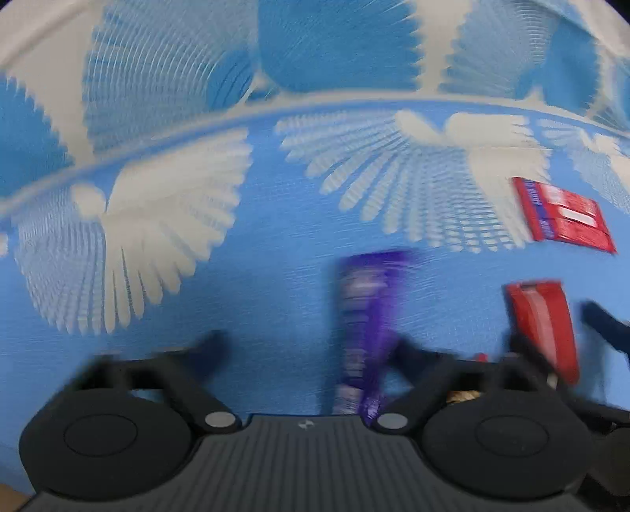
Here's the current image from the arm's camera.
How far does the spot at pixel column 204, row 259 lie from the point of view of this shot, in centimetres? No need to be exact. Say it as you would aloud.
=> Eighteen centimetres
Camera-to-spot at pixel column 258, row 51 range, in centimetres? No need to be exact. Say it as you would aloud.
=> Sixteen centimetres
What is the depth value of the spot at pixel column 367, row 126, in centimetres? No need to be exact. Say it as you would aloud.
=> Twenty-one centimetres
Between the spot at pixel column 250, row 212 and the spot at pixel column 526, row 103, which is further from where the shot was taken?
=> The spot at pixel column 526, row 103
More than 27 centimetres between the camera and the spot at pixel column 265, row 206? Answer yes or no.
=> No
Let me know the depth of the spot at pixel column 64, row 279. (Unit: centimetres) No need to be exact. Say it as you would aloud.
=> Eighteen centimetres
